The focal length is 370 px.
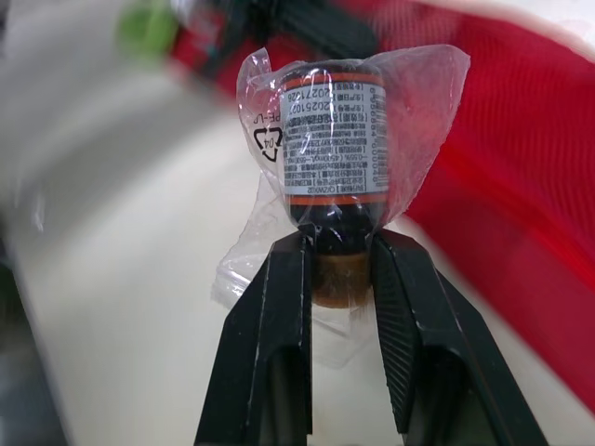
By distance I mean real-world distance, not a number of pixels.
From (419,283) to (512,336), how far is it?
4.87 inches

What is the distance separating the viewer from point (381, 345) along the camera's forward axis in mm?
80

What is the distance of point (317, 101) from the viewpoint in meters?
0.092

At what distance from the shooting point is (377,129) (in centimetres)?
9.2

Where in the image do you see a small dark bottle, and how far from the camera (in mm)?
[334,139], 90 mm

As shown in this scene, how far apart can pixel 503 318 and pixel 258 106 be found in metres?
0.143

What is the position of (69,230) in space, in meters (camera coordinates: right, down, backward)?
(-0.167, 0.006, -0.262)

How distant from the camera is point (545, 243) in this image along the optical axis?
17.4 cm

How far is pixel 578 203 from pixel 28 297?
0.330 m

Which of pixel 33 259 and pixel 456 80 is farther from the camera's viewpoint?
pixel 33 259

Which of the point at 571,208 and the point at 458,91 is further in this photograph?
the point at 571,208

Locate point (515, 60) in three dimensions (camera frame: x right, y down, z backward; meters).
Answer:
(0.138, -0.104, -0.234)

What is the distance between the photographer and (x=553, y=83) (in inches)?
8.62

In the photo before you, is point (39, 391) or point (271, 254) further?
point (39, 391)

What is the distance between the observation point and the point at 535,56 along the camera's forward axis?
232 millimetres

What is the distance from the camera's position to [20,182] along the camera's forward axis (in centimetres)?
30.2

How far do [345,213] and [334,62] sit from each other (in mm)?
39

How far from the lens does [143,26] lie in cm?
35.3
